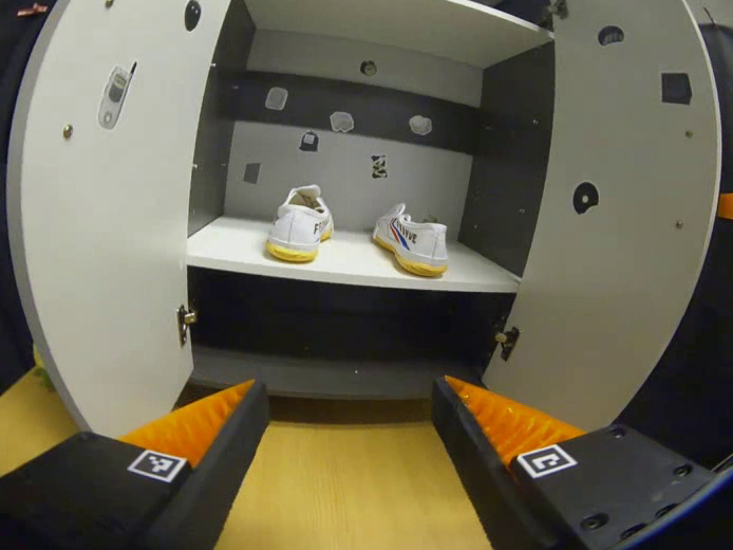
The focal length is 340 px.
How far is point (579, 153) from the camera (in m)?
0.34
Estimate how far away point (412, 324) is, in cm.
64.0
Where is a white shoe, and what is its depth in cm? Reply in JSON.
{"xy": [301, 226], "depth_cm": 42.0}
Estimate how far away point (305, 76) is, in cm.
60.2
